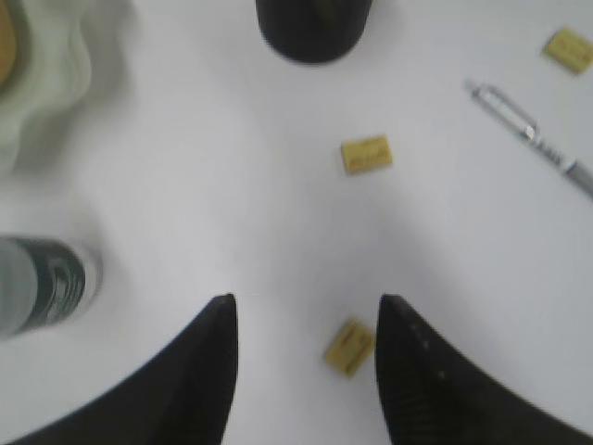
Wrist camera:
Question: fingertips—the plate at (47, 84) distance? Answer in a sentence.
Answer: From the end effector fingertips to the plate it is 0.276 m.

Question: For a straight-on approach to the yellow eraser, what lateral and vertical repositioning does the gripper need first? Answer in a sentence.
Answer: In the plane perpendicular to the gripper's axis, the tool must move to align with the yellow eraser by 0.030 m right and 0.113 m down.

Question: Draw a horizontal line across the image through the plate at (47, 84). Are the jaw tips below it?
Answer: Yes.

